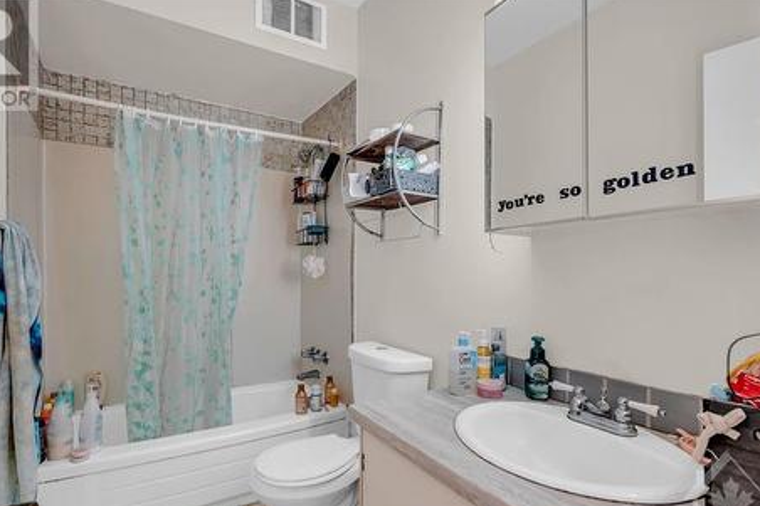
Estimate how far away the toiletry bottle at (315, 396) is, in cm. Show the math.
Edges: (315, 381), (316, 411)
Physical size: about 16.4 cm
Size in the image = sqrt((316 - 315)^2 + (411 - 381)^2) = 30 px
Focal length: about 380 px
Distance = focal length * physical size / size in the image = 380 * 16.4 / 30 = 207.7 cm
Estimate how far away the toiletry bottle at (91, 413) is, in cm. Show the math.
Edges: (92, 382), (89, 451)
Physical size: about 29.7 cm
Size in the image = sqrt((92 - 89)^2 + (451 - 382)^2) = 69 px
Distance = focal length * physical size / size in the image = 380 * 29.7 / 69 = 163.6 cm
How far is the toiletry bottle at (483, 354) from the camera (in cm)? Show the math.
Edges: (483, 329), (483, 379)
Physical size: about 16.2 cm
Size in the image = 379 - 329 = 50 px
Distance = focal length * physical size / size in the image = 380 * 16.2 / 50 = 123.1 cm
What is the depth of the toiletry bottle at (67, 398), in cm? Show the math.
Edges: (69, 379), (68, 410)
Physical size: about 13.9 cm
Size in the image = sqrt((69 - 68)^2 + (410 - 379)^2) = 31 px
Distance = focal length * physical size / size in the image = 380 * 13.9 / 31 = 170.4 cm
